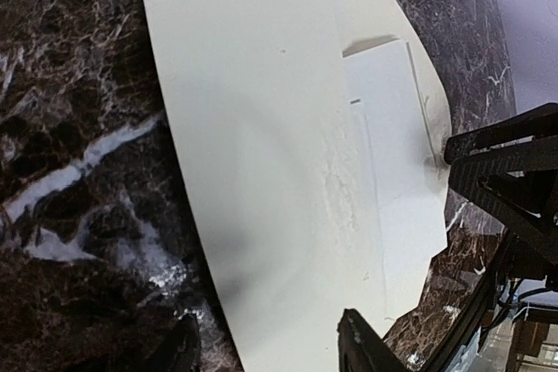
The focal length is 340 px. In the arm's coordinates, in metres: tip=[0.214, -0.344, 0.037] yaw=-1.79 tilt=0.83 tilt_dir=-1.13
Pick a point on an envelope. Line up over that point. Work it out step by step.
Envelope: pixel (267, 25)
Where the gripper would land: (225, 303)
Error right in the image: about 0.019 m
Error up in the image: about 0.100 m
Image right, in the arm's axes = (cos(yaw), sin(yaw)) = (cos(-1.79), sin(-1.79)) = (-0.217, -0.976)
Image up, in the arm's axes = (-sin(yaw), cos(yaw)) = (0.976, -0.217)
Move = error right * image right + error up * image up = 0.019 * (-0.217, -0.976) + 0.100 * (0.976, -0.217) = (0.093, -0.040) m
Goal = tip + move = (0.214, -0.344) + (0.093, -0.040) = (0.307, -0.384) m
Length of the move = sqrt(0.093^2 + (-0.040)^2) = 0.101 m
Lined up before the move (within 0.02 m)? 0.101 >= 0.02, so no
